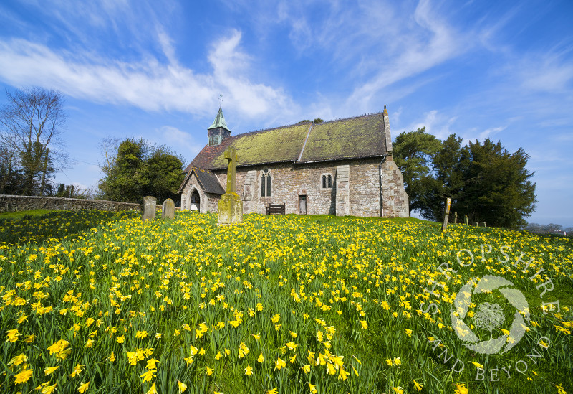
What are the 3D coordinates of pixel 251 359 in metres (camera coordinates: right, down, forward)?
(-0.30, 1.40, 1.96)

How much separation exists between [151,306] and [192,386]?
3.88 feet

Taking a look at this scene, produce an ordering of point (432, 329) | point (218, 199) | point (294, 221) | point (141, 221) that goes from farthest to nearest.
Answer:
point (218, 199), point (294, 221), point (141, 221), point (432, 329)

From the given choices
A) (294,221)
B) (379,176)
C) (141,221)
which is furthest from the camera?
(379,176)

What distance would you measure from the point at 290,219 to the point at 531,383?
40.6 ft

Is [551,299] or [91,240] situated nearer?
[551,299]

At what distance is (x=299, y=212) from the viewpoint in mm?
23172

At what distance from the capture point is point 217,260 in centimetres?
439

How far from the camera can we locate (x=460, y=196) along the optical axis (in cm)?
3225

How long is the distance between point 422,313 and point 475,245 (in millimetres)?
5414

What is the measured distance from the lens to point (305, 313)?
8.64ft

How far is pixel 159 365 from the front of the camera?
169 cm

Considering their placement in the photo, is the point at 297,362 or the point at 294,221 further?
the point at 294,221

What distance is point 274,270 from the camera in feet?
13.6

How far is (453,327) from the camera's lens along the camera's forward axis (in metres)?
2.43

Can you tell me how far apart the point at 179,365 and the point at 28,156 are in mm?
35095

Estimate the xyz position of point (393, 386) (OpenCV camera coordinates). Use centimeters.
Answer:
(79, 139, 167)

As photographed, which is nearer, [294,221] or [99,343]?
[99,343]

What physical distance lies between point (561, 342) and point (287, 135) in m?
26.3

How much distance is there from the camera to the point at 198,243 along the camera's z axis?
18.0 feet

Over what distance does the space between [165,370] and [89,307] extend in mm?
1464

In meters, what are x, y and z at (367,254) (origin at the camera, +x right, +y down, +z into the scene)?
(1.91, 1.35, 5.33)

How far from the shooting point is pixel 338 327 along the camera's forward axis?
2.65m
